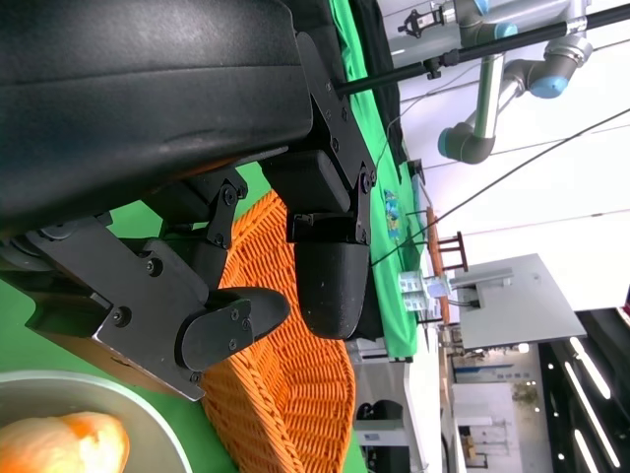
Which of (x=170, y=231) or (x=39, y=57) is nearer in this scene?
(x=39, y=57)

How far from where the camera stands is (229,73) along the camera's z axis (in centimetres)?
7.0

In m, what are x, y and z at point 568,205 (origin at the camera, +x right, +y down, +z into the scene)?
(1.222, -0.158, 1.884)

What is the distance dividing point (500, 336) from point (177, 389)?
1335 millimetres

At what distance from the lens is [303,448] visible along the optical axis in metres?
0.418

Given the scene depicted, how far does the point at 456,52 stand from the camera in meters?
0.685

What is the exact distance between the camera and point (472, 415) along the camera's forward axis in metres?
4.620

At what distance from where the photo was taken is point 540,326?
1204mm

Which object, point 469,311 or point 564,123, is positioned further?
point 564,123

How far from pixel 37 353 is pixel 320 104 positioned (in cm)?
23.0

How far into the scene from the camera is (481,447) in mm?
4630

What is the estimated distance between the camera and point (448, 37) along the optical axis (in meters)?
1.434

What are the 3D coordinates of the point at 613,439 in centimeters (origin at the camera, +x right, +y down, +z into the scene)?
(339.7, 234.1, 441.9)

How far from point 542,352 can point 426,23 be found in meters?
4.489

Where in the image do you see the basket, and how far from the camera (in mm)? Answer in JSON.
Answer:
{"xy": [286, 394], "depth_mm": 470}

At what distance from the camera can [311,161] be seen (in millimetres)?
114

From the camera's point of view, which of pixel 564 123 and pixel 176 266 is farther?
pixel 564 123

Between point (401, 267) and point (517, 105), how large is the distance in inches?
48.49
